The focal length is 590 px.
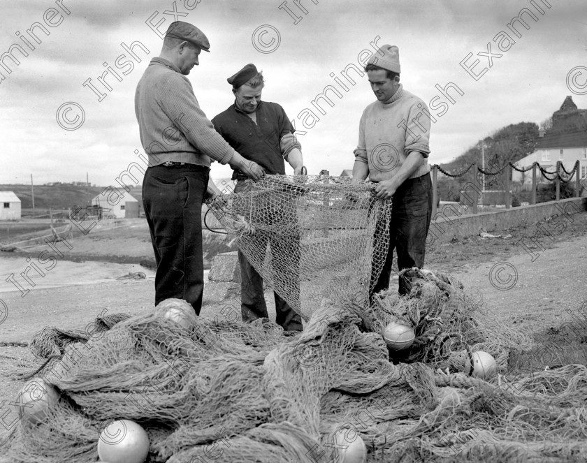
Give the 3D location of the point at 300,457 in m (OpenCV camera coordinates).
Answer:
(0.03, 0.90, 2.35)

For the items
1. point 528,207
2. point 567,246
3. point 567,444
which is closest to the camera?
point 567,444

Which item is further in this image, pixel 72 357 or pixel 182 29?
pixel 182 29

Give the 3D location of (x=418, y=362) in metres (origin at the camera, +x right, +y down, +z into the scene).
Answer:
(0.71, 0.75, 3.38)

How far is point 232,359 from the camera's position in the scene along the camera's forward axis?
2885mm

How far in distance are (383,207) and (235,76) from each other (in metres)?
1.53

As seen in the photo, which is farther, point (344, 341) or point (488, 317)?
point (488, 317)

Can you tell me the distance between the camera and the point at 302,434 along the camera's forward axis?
242 centimetres

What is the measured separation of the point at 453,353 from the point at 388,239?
1.15 metres

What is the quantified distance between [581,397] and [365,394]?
109 cm

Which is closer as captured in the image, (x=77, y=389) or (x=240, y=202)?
(x=77, y=389)

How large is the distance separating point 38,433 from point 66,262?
44.9 feet

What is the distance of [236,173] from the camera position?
4742 mm

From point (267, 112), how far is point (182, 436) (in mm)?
3052

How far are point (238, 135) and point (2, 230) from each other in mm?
38940

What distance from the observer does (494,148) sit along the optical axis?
67.4 m

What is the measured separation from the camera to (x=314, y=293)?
439 centimetres

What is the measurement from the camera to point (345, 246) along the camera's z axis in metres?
4.23

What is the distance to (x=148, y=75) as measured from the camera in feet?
13.6

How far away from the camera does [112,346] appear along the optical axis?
3.12 metres

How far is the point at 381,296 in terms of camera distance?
4.13 m

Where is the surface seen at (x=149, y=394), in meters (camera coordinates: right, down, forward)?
(-0.66, 0.75, 2.73)

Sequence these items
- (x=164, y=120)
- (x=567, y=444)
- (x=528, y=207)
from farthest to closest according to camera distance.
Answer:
(x=528, y=207), (x=164, y=120), (x=567, y=444)
